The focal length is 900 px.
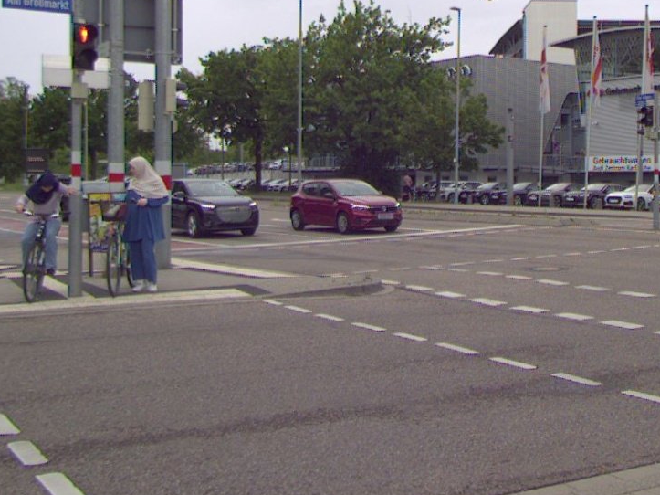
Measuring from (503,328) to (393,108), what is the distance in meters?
52.0

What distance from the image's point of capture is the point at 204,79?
214 feet

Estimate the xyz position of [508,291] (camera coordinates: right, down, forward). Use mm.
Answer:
(2204, 518, 11062)

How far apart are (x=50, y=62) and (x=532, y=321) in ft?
27.5

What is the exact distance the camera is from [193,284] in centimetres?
1128

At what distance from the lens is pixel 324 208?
84.0 ft

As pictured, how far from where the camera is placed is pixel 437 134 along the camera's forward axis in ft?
164

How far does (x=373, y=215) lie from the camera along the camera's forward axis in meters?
24.7

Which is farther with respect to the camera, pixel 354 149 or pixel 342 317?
pixel 354 149

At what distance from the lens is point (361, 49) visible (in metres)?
57.4

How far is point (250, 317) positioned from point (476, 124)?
43.1 meters

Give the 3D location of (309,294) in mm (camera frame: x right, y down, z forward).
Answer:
(-240, 529, 10883)

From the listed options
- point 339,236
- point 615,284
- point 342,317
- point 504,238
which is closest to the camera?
point 342,317

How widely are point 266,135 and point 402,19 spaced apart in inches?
562

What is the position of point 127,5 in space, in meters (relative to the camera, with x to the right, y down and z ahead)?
(-3.57, -4.09, 15.77)

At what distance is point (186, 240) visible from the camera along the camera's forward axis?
2039cm

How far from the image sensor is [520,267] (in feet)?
44.1

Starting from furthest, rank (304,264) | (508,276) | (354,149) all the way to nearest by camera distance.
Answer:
(354,149)
(304,264)
(508,276)

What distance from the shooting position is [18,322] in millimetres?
8669

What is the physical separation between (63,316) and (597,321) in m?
5.24

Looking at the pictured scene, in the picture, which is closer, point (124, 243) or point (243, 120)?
point (124, 243)

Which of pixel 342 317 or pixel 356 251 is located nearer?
pixel 342 317

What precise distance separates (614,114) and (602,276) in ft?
176
